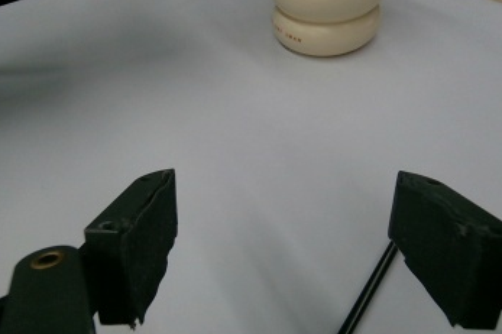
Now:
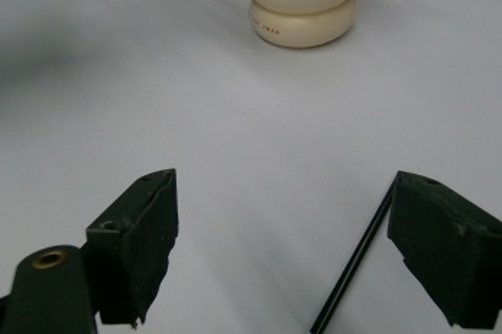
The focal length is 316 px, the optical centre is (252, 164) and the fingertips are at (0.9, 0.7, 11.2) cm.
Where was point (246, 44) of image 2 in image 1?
[266, 50]
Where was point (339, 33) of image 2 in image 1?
[361, 44]
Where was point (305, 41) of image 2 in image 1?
[327, 50]
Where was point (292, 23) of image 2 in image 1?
[315, 32]
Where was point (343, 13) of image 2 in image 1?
[366, 24]
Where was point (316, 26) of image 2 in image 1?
[338, 36]
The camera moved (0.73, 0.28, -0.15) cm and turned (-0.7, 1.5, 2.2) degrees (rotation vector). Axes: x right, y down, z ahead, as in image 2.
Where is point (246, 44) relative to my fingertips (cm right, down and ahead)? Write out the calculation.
Same point in image 1: (266, 50)
Lens distortion: small
Corrected for the turn = (266, 50) rotated by (0.7, -1.5, -2.2) degrees = (253, 45)
Disparity in x = 253 - 246 = 7 px, too small to triangulate
Depth ≈ 31.0 cm
Right of the camera = (x - centre x) * depth / focal length = (246 - 252) * 31.0 / 316 = -0.6 cm
Down from the camera = (y - centre y) * depth / focal length = (44 - 164) * 31.0 / 316 = -11.8 cm
Offset = (right, down, depth) - fingertips = (-0.6, -11.8, 31.0) - (0.9, 0.7, 11.2) = (-1.5, -12.5, 19.8) cm
Between the fingers? no
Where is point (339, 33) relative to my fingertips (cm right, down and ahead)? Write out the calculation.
Same point in image 1: (361, 44)
Lens distortion: small
Corrected for the turn = (361, 44) rotated by (0.7, -1.5, -2.2) degrees = (348, 37)
Disparity in x = 348 - 339 = 9 px, too small to triangulate
Depth ≈ 28.4 cm
Right of the camera = (x - centre x) * depth / focal length = (339 - 252) * 28.4 / 316 = 7.8 cm
Down from the camera = (y - centre y) * depth / focal length = (33 - 164) * 28.4 / 316 = -11.8 cm
Offset = (right, down, depth) - fingertips = (7.8, -11.8, 28.4) - (0.9, 0.7, 11.2) = (6.9, -12.5, 17.2) cm
Between the fingers? no
